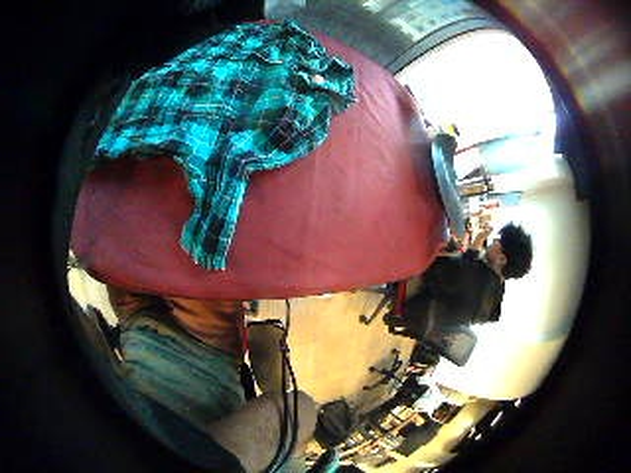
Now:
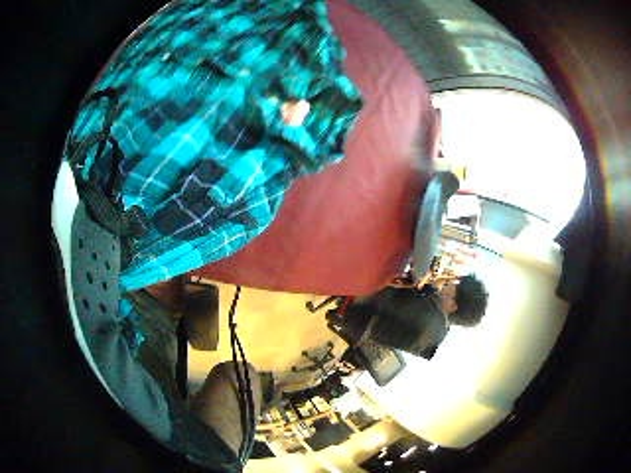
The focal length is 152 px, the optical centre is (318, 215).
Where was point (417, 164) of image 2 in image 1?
[413, 138]
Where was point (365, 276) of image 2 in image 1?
[413, 253]
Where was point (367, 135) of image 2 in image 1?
[365, 127]
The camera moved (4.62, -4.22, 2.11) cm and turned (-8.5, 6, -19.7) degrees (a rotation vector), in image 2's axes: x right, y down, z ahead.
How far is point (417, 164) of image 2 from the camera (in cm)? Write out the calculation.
Same point in image 1: (413, 138)
Lens distortion: too large to triangulate
Depth ≈ 37.0 cm
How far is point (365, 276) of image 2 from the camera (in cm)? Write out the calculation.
Same point in image 1: (413, 253)
Lens distortion: too large to triangulate
Depth ≈ 35.2 cm
